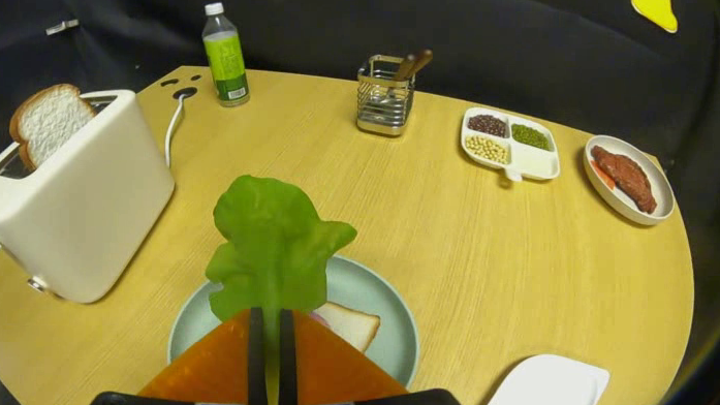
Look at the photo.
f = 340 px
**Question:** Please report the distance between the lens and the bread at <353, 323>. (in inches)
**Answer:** 10.0in

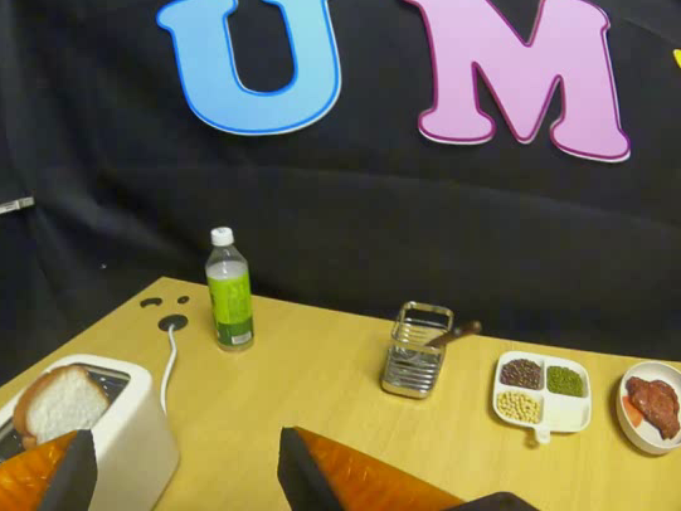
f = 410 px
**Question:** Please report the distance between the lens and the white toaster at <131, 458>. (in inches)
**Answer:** 10.4in

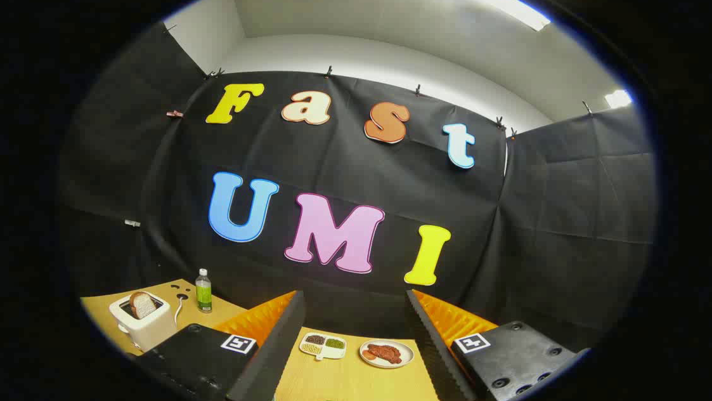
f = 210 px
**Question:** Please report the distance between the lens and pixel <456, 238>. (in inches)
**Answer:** 32.8in

